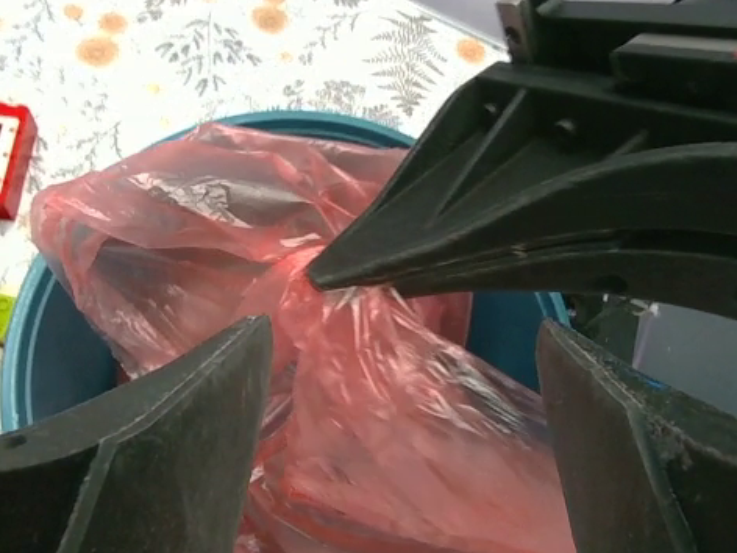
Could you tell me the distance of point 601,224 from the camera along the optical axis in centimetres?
14.1

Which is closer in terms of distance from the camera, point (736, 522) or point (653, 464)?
point (736, 522)

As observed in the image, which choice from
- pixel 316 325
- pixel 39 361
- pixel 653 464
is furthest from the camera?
pixel 39 361

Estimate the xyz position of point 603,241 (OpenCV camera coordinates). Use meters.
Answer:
(0.058, -0.009, 0.147)

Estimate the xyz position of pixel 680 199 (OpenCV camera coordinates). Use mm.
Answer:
(67, -17, 128)

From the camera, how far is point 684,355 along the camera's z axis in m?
0.635

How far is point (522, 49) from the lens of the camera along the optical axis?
175 millimetres

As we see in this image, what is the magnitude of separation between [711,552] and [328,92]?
64.2 centimetres

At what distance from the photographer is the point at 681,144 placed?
0.133 m

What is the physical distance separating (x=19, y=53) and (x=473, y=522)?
2.040ft

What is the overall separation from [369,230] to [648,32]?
89 millimetres

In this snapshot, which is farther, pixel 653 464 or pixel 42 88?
pixel 42 88

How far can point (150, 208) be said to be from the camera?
0.651ft

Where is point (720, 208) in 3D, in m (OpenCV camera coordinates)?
(0.074, -0.014, 0.123)

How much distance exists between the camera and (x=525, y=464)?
0.597 ft

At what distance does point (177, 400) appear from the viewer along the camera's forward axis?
0.095 meters

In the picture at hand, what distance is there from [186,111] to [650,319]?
1.732 feet

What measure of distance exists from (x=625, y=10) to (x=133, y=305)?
0.573 feet

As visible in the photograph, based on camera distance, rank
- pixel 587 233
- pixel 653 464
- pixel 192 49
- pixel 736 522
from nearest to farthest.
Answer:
1. pixel 736 522
2. pixel 653 464
3. pixel 587 233
4. pixel 192 49

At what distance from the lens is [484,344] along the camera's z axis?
34.8cm

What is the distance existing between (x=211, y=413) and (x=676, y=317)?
2.143 feet

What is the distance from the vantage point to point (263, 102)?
636 millimetres
